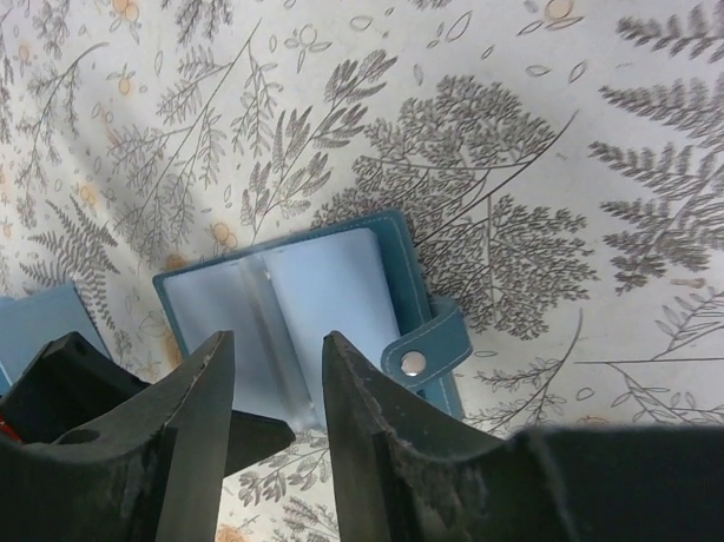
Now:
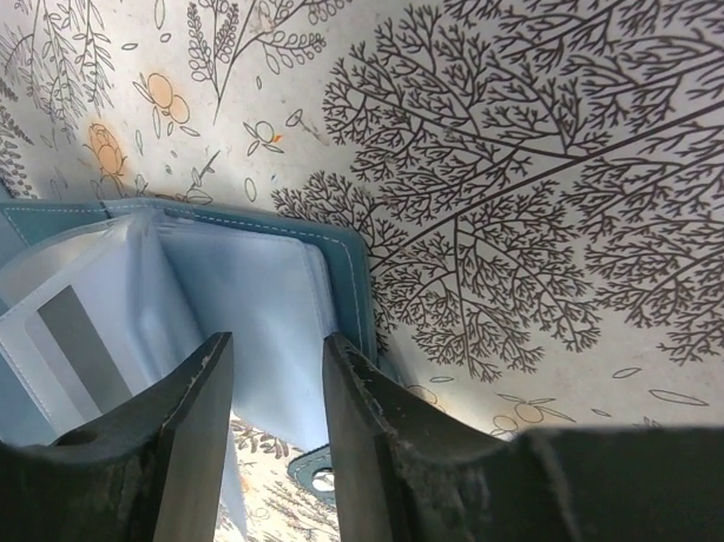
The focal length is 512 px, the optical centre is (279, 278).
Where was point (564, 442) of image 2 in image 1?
on the gripper
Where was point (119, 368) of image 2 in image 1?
hidden
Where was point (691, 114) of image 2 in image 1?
[447, 221]
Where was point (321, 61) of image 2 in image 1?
[307, 212]
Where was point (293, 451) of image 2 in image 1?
[289, 486]
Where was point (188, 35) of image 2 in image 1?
[241, 204]
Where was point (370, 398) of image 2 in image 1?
on the gripper
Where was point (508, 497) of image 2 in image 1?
on the gripper
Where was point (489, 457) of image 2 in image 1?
on the gripper
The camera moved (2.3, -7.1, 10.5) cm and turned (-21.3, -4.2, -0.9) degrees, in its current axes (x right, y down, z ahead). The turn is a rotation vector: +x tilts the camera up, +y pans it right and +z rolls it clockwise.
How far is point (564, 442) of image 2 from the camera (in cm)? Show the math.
Same point in image 1: it moves with the camera, so can't triangulate
Depth: about 3.2 cm
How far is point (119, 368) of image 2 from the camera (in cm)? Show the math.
Same point in image 1: hidden, so can't triangulate
Depth: about 16.3 cm
